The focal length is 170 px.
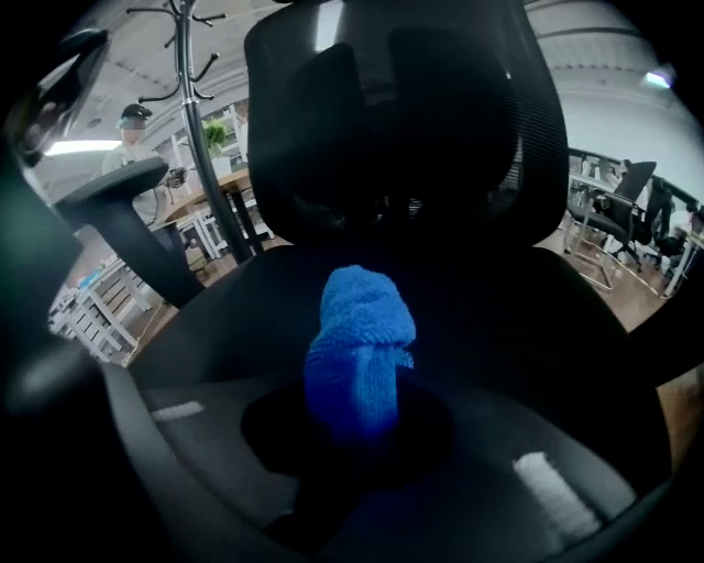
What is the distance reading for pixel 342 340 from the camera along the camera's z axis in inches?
2.72

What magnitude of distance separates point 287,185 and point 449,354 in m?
0.29

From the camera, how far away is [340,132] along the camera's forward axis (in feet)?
0.53

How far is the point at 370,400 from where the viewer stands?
62mm

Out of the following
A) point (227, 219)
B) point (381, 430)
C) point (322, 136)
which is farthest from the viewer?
point (227, 219)

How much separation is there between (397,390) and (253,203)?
2.71m

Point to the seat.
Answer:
(528, 308)

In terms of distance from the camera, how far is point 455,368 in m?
0.11

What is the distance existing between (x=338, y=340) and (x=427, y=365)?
0.09 meters

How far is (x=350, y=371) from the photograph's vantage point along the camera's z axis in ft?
0.21

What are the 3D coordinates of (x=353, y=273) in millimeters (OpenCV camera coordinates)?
(0, -4, 99)

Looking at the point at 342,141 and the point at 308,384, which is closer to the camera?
the point at 308,384

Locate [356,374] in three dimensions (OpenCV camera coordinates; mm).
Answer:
(1, 40, 64)

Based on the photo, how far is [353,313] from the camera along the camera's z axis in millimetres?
77

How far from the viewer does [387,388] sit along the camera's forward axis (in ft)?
0.21

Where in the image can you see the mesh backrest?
(407,133)

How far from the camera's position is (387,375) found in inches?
2.67

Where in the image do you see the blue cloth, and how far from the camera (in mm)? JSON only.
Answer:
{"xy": [361, 330], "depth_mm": 70}

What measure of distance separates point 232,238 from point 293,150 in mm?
369

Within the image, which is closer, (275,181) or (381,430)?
(381,430)
